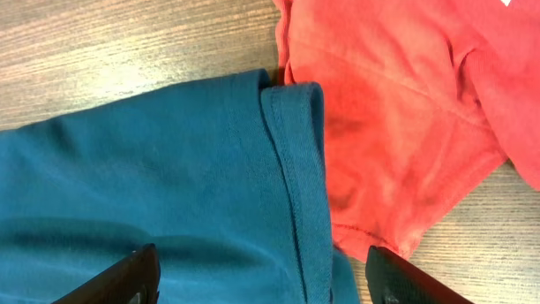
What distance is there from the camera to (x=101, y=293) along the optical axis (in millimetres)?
62

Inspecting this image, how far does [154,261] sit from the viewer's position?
0.297ft

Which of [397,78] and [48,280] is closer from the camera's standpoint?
[397,78]

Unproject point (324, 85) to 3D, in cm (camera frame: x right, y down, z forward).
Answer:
(3.0, -3.7, 15.8)

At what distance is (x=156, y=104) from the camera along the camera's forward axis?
0.19 m

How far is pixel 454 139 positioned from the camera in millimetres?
156

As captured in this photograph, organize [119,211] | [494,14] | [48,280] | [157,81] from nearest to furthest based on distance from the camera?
[494,14] < [157,81] < [119,211] < [48,280]

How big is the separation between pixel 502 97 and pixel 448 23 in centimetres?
4.5

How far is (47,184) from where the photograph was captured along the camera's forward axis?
23.6cm

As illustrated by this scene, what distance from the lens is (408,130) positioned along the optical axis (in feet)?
0.53

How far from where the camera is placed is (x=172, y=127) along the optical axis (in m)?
0.19

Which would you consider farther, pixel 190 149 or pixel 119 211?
pixel 119 211

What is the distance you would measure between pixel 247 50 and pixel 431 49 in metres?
0.10

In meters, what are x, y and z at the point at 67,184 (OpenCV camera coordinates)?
(-0.163, 0.026, 0.228)

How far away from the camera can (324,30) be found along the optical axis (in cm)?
14.7

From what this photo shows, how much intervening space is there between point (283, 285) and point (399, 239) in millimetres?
76

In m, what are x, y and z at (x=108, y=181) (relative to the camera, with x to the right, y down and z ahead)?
(-0.121, 0.022, 0.214)

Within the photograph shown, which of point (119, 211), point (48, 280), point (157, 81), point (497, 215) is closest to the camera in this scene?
point (497, 215)

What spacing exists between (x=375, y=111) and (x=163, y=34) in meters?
0.15

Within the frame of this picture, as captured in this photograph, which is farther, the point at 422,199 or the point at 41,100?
the point at 41,100

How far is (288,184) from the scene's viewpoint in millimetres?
159

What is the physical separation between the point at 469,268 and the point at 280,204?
12.3 centimetres

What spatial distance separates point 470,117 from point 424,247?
0.273 feet
